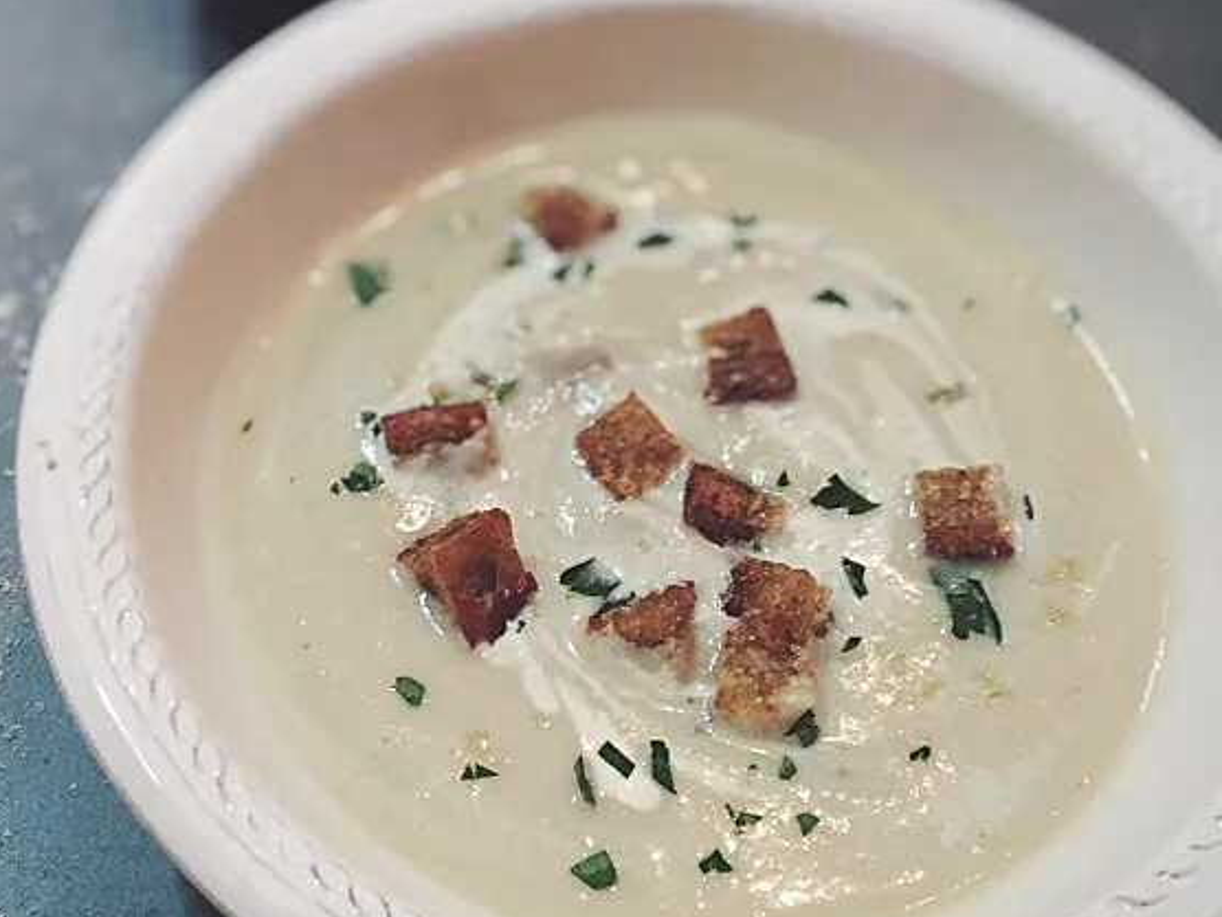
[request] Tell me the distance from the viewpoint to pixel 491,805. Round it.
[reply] Looks like 45 centimeters.
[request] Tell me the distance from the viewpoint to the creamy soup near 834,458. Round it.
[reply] Looks like 49 centimeters.
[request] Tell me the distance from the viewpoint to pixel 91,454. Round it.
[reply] Looks like 46 centimeters.
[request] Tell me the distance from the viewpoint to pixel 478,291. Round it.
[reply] Looks like 51 centimeters.
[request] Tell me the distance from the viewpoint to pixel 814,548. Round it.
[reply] Looks like 48 centimeters.
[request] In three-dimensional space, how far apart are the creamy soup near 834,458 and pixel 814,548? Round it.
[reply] Just about 2 centimeters.
